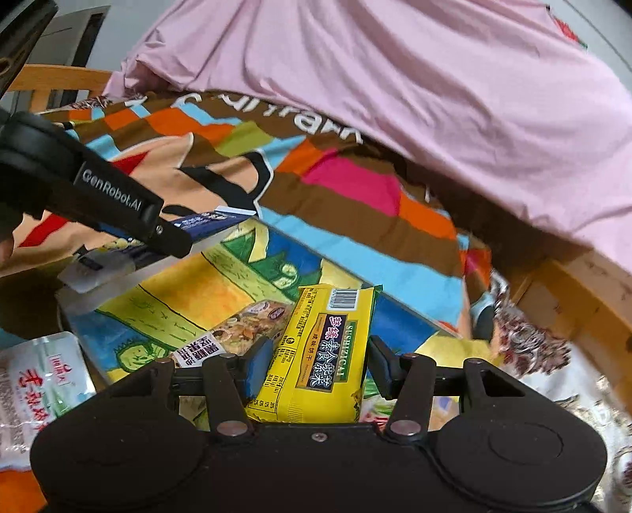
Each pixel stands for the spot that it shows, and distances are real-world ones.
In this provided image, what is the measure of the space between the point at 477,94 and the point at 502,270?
39.7 centimetres

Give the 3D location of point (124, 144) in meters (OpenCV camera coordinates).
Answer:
(-0.281, -0.184, 0.328)

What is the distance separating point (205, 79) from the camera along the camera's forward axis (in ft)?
1.908

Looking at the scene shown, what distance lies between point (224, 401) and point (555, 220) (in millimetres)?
578

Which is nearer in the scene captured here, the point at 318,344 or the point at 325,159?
the point at 318,344

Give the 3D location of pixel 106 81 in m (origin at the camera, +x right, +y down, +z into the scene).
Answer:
(-0.539, -0.483, 0.480)

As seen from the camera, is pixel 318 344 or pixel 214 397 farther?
pixel 318 344

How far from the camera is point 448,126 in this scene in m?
0.448

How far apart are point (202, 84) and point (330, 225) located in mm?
534

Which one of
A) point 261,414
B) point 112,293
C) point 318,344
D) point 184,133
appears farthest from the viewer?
point 184,133

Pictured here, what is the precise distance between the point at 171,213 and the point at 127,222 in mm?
232

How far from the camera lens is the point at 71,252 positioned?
213mm

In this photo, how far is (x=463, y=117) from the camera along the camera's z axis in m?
0.430

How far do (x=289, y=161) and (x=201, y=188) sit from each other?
13.9 centimetres

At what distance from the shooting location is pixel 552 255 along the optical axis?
461 millimetres

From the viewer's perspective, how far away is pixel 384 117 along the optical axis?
0.475m

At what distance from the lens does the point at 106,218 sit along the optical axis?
10.1 centimetres

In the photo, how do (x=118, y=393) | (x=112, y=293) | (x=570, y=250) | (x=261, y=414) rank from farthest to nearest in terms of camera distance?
(x=570, y=250), (x=112, y=293), (x=261, y=414), (x=118, y=393)

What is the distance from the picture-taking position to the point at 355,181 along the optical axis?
42.9cm

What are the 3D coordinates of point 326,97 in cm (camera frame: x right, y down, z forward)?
(1.2, -34.0, 50.2)

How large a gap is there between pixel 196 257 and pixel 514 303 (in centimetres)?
60.2

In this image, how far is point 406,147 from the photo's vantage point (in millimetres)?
481

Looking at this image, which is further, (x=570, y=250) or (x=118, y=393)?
(x=570, y=250)
